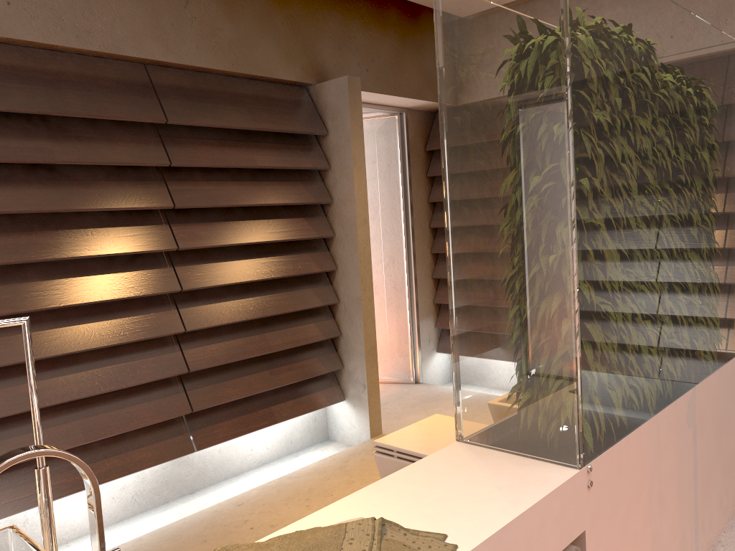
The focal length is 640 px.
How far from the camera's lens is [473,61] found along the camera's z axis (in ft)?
5.11

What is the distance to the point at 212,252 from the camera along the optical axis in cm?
311

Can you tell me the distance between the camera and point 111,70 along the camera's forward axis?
2.78 metres

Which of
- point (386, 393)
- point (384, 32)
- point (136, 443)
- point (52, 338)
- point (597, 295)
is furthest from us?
point (386, 393)

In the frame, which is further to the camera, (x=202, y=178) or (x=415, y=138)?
(x=415, y=138)

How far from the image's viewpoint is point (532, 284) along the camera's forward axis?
1.51 metres

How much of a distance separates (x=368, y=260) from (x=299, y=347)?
0.62 m

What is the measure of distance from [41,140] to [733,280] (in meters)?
2.72

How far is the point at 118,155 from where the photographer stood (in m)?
2.69

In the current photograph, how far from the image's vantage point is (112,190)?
270cm

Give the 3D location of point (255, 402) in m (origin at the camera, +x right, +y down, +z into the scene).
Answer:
(-0.58, 0.65, 3.29)

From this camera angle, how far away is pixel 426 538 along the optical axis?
3.89 ft

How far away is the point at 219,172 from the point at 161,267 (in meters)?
0.58

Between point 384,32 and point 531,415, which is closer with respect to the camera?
point 531,415

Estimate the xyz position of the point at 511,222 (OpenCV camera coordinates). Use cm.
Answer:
(35, -13, 153)

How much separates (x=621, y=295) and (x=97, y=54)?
2338mm

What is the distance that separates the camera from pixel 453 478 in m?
1.48

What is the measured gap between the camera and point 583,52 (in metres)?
1.46

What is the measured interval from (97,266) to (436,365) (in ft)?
9.18

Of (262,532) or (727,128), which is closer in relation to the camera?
(727,128)

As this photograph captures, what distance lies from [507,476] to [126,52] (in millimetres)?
2378

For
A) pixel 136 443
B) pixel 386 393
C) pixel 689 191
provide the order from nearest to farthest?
pixel 689 191 < pixel 136 443 < pixel 386 393

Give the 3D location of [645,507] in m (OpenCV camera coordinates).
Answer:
(0.78, 0.65, 1.78)
